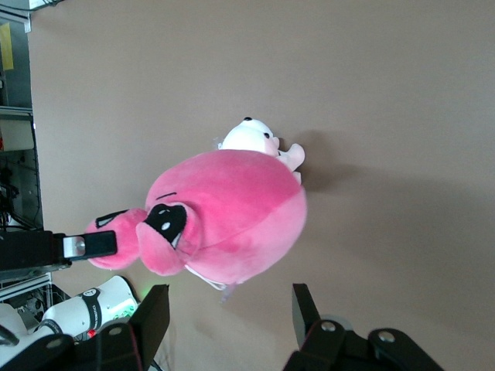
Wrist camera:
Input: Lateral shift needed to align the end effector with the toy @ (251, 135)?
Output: 1.8 cm right
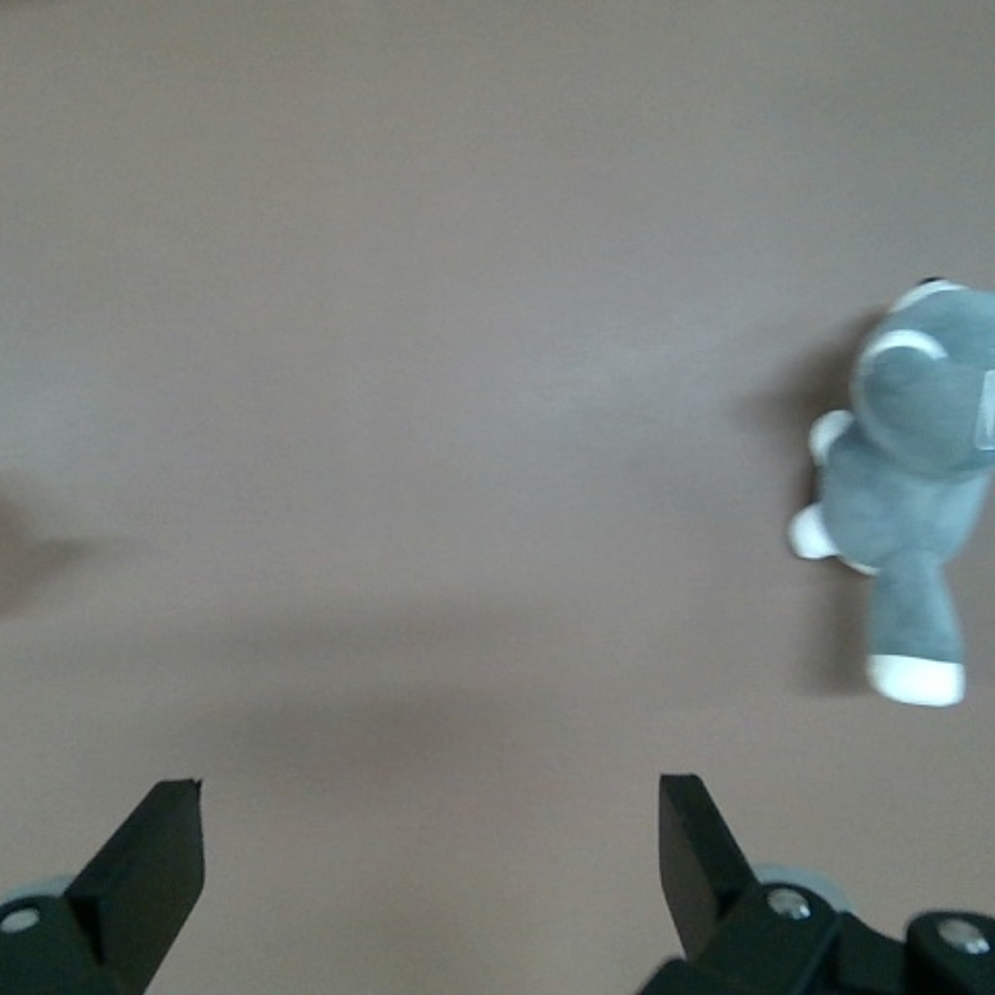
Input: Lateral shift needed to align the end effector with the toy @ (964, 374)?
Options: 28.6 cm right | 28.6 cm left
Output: 28.6 cm right
